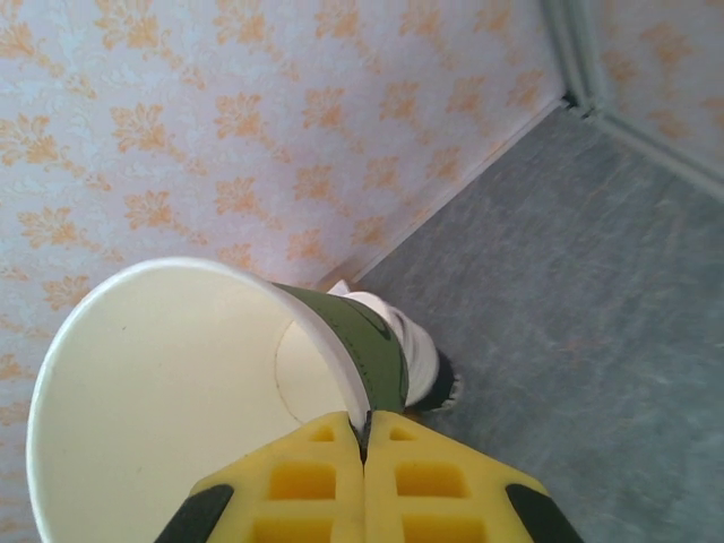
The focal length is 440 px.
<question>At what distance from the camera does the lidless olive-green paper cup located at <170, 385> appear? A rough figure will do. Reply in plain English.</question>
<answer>I'd say 0.14 meters.</answer>
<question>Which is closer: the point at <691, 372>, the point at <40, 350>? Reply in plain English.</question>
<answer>The point at <691, 372> is nearer.</answer>
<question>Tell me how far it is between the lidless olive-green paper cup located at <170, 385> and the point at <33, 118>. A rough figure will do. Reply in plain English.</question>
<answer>Around 0.38 meters.</answer>
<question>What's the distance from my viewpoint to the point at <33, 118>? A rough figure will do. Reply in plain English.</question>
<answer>Somewhere near 0.39 meters.</answer>
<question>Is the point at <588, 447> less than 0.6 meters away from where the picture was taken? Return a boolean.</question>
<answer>true</answer>
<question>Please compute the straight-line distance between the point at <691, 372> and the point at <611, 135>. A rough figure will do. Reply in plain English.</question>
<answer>My estimate is 0.29 meters.</answer>
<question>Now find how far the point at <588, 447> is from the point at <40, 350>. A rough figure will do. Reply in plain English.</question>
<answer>0.63 meters</answer>
